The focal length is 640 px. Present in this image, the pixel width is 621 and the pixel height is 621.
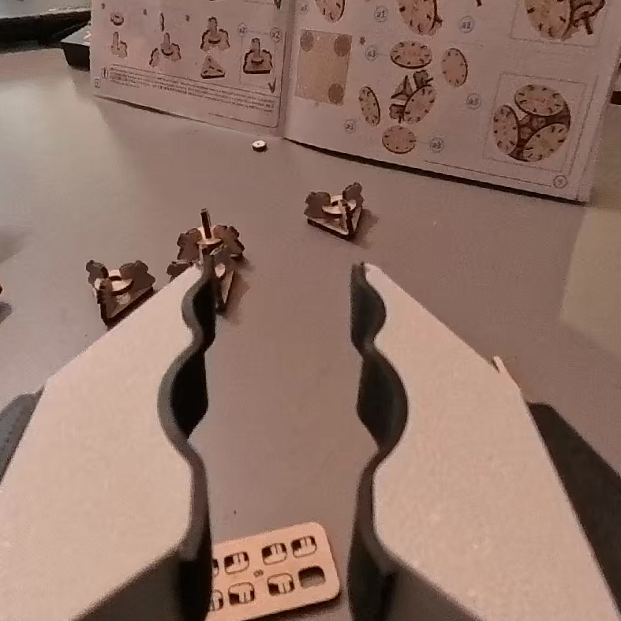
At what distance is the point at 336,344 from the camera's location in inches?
10.21

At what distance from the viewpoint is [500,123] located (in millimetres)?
329

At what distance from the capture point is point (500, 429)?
0.089 metres

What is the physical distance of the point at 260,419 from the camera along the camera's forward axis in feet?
0.763

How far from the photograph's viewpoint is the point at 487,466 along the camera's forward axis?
0.270 ft

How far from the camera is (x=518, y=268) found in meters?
0.289

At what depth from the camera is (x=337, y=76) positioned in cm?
36.7

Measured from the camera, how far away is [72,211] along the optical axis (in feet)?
1.170
